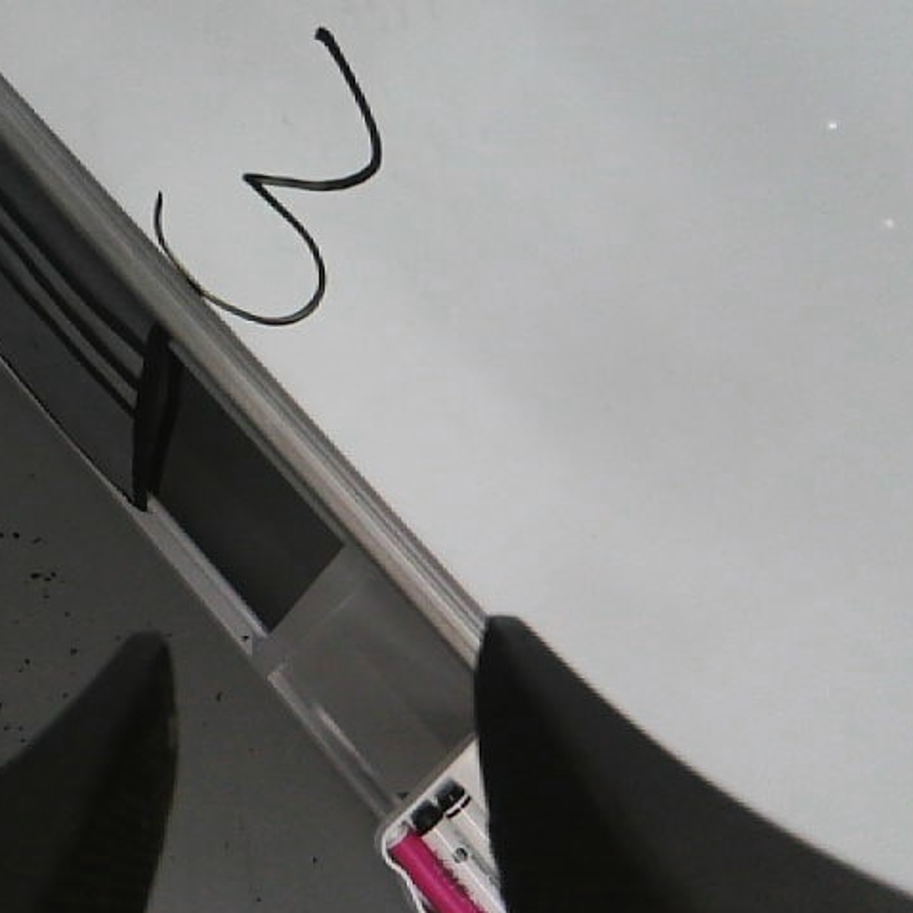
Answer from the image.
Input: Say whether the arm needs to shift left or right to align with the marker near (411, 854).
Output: Right
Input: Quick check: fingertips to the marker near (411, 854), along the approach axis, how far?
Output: 9.4 inches
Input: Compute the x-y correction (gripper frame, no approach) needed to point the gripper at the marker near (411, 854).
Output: Right: 1.5 inches, down: 10.3 inches
